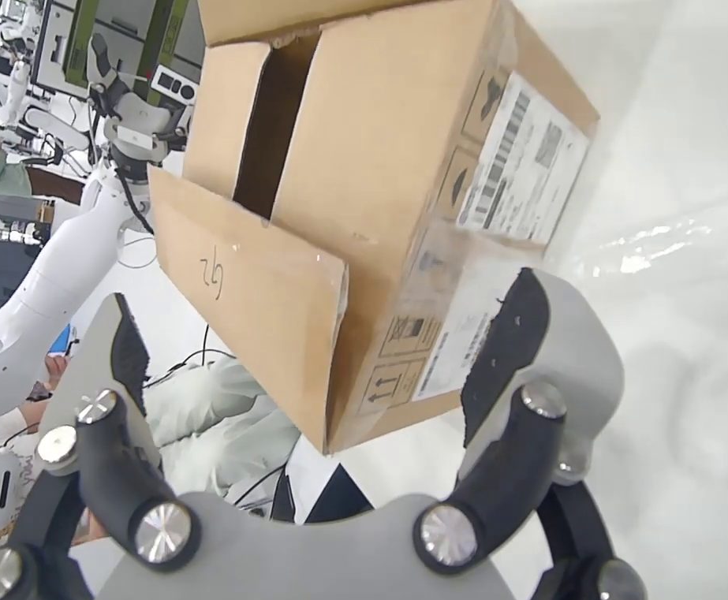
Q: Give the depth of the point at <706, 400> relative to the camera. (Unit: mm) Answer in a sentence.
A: The point at <706, 400> is at a depth of 227 mm.
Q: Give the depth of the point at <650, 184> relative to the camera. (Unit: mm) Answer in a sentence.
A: The point at <650, 184> is at a depth of 241 mm.
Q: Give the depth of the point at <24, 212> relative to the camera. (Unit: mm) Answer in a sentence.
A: The point at <24, 212> is at a depth of 4141 mm.
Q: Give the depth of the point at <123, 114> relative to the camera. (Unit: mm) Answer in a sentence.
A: The point at <123, 114> is at a depth of 364 mm.
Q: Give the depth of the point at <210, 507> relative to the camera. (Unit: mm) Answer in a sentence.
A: The point at <210, 507> is at a depth of 60 mm.
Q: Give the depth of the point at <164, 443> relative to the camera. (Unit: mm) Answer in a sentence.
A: The point at <164, 443> is at a depth of 874 mm.
